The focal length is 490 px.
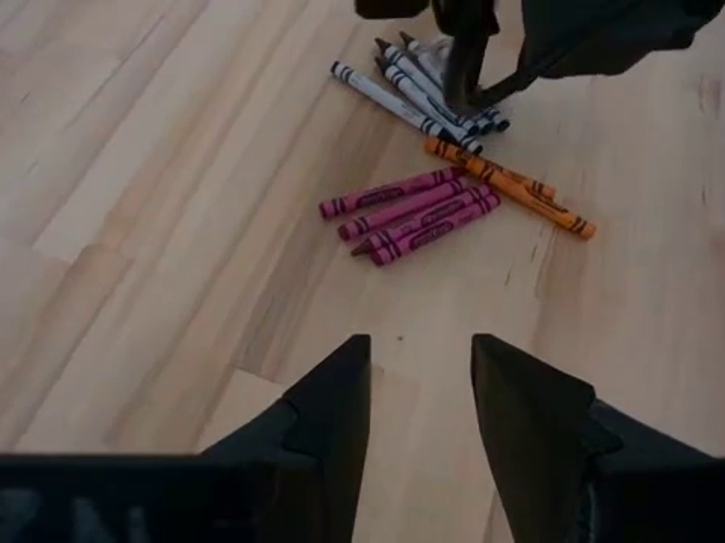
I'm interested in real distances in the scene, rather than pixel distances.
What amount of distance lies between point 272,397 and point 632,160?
26.3cm

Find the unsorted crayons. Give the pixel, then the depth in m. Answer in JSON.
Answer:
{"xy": [452, 153], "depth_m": 0.287}

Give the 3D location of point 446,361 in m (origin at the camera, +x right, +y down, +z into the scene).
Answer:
(0.042, 0.045, 0.245)

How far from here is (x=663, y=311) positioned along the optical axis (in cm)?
26.6

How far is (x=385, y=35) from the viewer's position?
32.8 cm

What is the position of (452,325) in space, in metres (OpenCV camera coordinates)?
(0.047, 0.028, 0.252)

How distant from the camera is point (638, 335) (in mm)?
259

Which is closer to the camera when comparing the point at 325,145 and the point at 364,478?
the point at 364,478

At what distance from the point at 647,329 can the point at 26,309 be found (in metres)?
0.317

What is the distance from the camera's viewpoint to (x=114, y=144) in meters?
0.277

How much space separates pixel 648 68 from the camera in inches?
13.39

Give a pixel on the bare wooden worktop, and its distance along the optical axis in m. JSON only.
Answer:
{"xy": [97, 213], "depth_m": 0.260}

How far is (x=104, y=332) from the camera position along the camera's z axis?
0.237m

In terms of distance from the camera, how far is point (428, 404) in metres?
0.236

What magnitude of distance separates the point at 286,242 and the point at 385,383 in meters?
0.091

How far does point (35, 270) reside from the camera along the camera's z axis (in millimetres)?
246

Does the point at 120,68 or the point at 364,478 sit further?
the point at 120,68

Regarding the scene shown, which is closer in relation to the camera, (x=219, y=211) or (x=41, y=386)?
(x=41, y=386)

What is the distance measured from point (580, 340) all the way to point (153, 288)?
22.2 centimetres
